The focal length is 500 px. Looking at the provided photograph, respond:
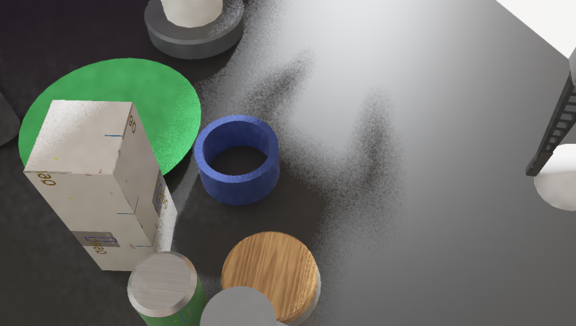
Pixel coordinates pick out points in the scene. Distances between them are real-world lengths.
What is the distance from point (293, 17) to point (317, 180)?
11.48 inches

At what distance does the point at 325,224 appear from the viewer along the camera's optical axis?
0.558 m

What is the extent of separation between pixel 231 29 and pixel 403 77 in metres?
0.245

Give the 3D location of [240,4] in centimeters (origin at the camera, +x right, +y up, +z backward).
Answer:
(-6.8, 22.7, -72.0)

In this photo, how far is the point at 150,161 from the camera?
0.464 m

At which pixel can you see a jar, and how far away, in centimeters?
(277,275), 40.9 centimeters

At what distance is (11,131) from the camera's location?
0.626 m

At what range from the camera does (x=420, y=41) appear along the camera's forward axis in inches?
28.49

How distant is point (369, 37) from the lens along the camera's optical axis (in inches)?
28.73

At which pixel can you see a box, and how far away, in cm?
[103,180], 38.2 cm

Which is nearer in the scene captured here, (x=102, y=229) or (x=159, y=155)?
(x=102, y=229)

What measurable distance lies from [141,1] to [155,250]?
45.5cm

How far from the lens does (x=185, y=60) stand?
70.7 centimetres

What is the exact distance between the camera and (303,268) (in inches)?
16.22

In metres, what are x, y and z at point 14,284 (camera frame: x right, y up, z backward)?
(-0.284, -0.126, -0.523)

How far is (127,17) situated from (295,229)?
17.23 inches

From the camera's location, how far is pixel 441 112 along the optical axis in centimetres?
64.8

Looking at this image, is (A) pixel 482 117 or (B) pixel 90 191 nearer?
(B) pixel 90 191

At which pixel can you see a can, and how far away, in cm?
(167, 291), 37.8 cm

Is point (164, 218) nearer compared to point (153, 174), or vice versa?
point (153, 174)
